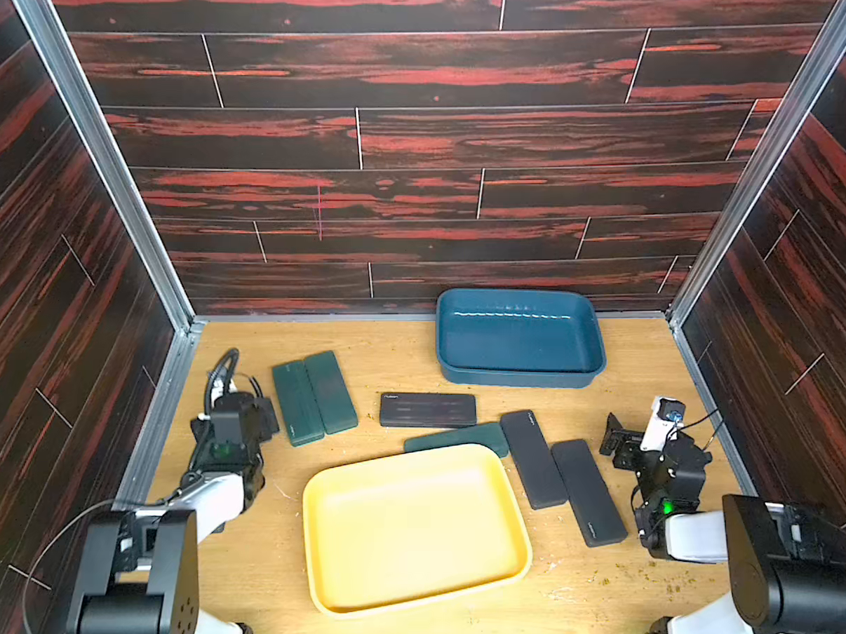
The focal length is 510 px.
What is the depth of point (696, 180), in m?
0.977
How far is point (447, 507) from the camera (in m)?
0.917
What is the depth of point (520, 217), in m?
1.034
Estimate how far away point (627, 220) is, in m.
1.040
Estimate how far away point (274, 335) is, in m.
1.203
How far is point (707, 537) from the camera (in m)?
0.606
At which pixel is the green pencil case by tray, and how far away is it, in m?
(492, 433), 1.029 m
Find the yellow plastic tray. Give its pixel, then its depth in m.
(408, 529), 0.887 m
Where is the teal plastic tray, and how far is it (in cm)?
(530, 339), 116.6 cm
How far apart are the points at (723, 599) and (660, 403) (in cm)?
32.3
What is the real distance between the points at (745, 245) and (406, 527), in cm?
85.1
